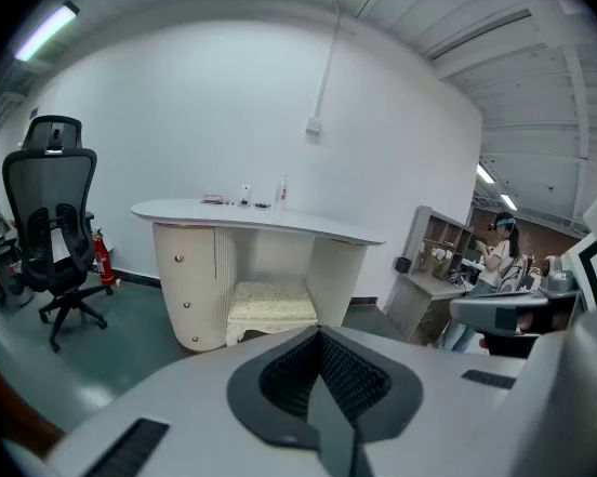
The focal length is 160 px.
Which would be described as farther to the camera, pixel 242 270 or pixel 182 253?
pixel 242 270

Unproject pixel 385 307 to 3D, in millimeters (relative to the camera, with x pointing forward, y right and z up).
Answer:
(1433, 878, -704)

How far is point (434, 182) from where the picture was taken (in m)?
1.162

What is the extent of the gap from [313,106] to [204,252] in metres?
1.078

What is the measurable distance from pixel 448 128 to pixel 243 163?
6.114 feet

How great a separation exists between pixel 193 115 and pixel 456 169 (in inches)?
90.14

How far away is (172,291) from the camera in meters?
0.609

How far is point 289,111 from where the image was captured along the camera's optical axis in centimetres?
91.9

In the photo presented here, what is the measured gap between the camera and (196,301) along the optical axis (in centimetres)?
64.5

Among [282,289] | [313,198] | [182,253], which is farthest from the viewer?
[313,198]

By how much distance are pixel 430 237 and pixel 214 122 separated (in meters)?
1.910

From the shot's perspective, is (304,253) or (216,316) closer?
(216,316)

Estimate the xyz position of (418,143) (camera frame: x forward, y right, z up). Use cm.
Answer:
(105.6, 97.1, 81.7)

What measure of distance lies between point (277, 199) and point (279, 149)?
1.061 ft

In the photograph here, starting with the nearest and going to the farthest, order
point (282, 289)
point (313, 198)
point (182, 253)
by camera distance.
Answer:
point (182, 253) → point (282, 289) → point (313, 198)

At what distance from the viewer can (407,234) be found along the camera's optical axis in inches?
49.26

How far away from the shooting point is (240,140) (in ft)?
3.058

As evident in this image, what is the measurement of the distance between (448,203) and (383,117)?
106.0 cm

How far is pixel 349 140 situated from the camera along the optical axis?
1006 millimetres

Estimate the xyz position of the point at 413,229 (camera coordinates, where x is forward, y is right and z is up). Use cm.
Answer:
(121.3, 98.9, 8.6)

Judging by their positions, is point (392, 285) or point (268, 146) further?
point (392, 285)

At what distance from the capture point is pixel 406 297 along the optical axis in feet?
3.996

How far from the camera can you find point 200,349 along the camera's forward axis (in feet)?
2.388
